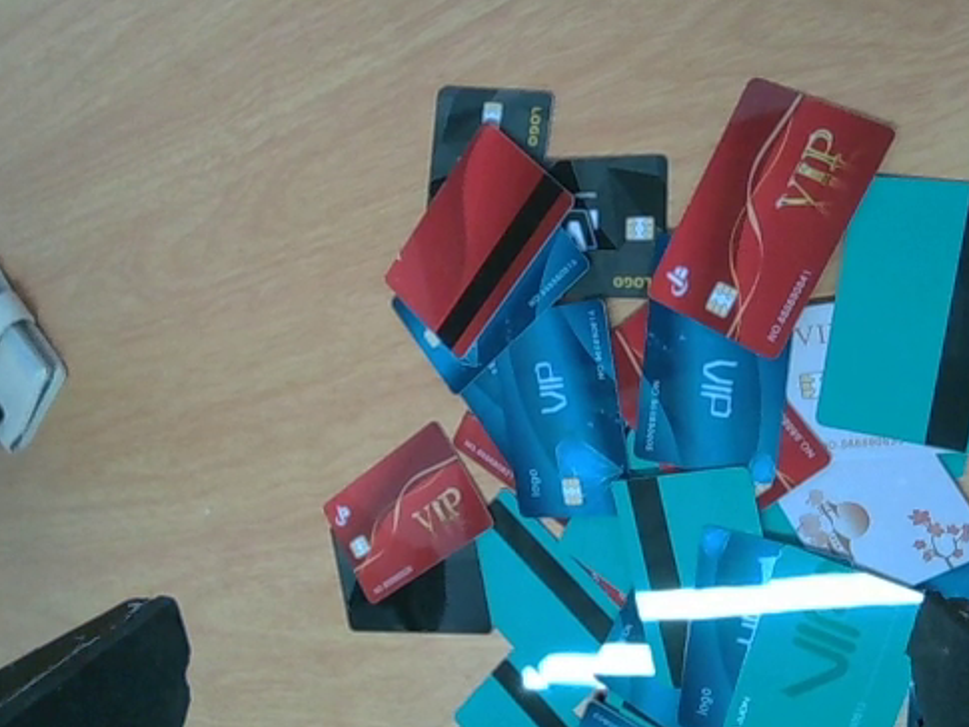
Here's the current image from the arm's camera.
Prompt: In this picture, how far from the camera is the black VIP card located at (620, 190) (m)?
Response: 0.299 m

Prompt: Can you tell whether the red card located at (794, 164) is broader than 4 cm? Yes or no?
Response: yes

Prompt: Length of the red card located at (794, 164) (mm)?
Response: 85 mm

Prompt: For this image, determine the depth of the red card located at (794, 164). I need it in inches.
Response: 10.6 in

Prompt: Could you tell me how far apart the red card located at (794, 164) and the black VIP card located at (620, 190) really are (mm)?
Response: 64 mm

